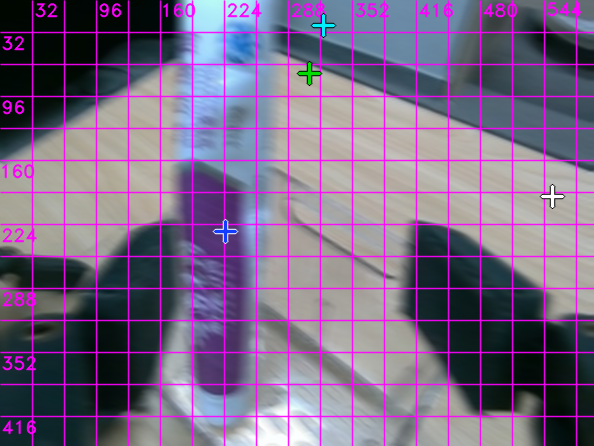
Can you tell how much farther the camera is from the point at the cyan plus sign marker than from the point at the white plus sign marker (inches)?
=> around 44.6 inches
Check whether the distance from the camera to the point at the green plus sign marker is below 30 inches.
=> yes
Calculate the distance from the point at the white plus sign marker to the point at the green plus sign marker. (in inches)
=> around 9.7 inches
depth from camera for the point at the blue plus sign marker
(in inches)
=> around 6.1 inches
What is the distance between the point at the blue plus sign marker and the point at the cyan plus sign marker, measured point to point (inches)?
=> around 58.2 inches
